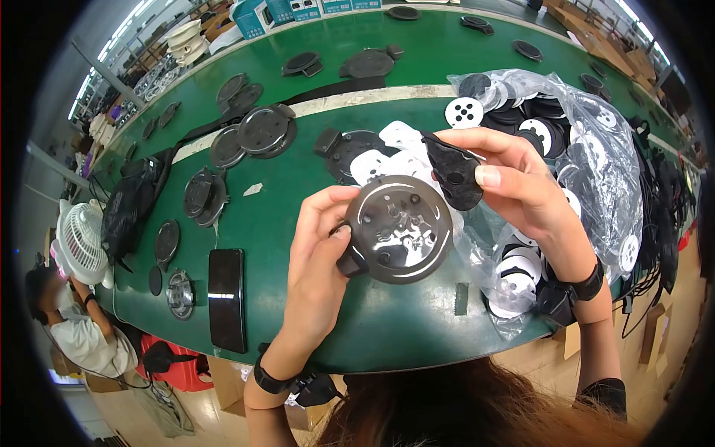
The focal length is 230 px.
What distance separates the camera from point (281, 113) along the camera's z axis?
1.086ft

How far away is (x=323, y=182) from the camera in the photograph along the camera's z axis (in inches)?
12.34

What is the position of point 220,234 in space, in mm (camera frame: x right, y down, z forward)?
(-238, 14, 315)

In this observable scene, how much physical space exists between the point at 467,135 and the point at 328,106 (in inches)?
11.13

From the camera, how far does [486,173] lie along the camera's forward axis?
119 millimetres

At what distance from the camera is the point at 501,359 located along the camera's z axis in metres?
0.707

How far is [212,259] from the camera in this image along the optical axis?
294mm

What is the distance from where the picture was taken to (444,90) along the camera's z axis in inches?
13.24

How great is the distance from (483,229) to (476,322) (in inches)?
4.66

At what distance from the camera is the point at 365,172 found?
0.933 ft

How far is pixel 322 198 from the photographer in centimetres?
17.4

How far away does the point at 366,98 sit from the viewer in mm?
345

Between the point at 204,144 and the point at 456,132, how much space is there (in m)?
0.481

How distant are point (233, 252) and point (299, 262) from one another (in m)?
0.198

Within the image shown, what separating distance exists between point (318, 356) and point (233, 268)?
0.172 metres

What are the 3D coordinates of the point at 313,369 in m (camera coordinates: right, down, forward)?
(-0.065, 0.170, 0.228)

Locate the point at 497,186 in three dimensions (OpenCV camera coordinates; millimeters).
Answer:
(78, -24, 121)
